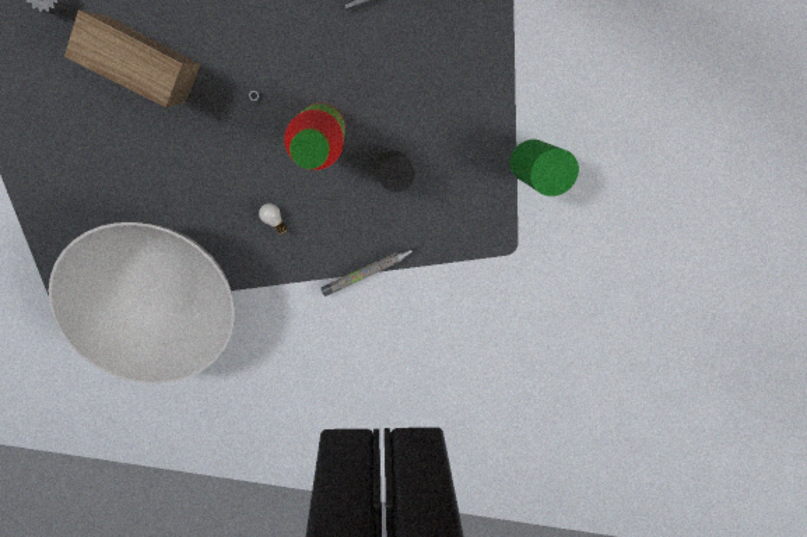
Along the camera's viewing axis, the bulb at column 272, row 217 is 52.0 cm out.
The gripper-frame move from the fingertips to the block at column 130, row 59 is 22.3 cm left, 9.8 cm up and 37.3 cm forward.
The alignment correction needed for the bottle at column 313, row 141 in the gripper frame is 4.8 cm left and 3.6 cm up.
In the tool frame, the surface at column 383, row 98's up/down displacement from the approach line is 6.1 cm up.
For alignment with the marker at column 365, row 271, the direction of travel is left.
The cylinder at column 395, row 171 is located 40.3 cm from the end effector's fingertips.
